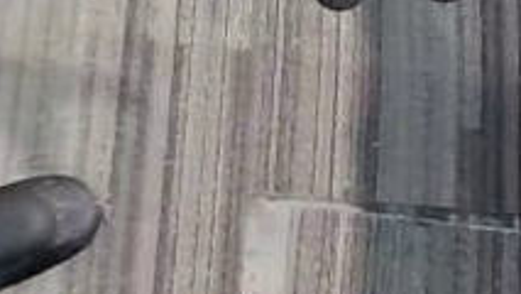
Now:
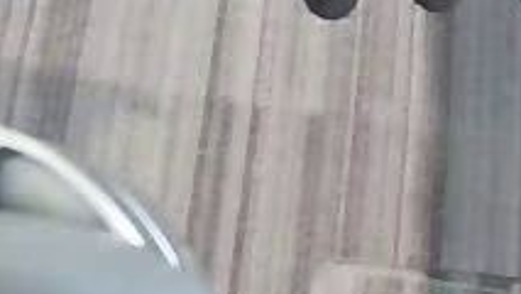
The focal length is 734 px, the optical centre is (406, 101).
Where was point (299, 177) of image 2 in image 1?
[228, 113]
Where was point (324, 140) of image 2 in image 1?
[252, 76]
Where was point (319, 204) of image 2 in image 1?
[249, 140]
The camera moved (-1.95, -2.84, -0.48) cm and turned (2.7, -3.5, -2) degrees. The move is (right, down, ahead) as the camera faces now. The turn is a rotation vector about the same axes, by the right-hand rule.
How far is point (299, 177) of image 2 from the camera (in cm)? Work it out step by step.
Match in image 1: (228, 113)
Lens distortion: small
Without the rotation = (228, 113) rotated by (-2.7, 3.5, 2) degrees = (274, 142)
Parallax in y = 142 − 177 = -35 px
Pixels from centre = 142 − 101 = 41 px
Depth = (focal length × move down − pixels from centre × move ahead) / parallax = (734 × (-2.84) − 41 × (-0.48)) / (-35) = (-2084.56 − (-19.68)) / (-35) = -2064.88 / (-35) = 59.0 cm
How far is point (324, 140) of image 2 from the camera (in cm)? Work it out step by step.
Match in image 1: (252, 76)
Lens distortion: small
Without the rotation = (252, 76) rotated by (-2.7, 3.5, 2) degrees = (299, 106)
Parallax in y = 106 − 140 = -34 px
Pixels from centre = 106 − 101 = 5 px
Depth = (focal length × move down − pixels from centre × move ahead) / parallax = (734 × (-2.84) − 5 × (-0.48)) / (-34) = (-2084.56 − (-2.4)) / (-34) = -2082.16 / (-34) = 61.2 cm
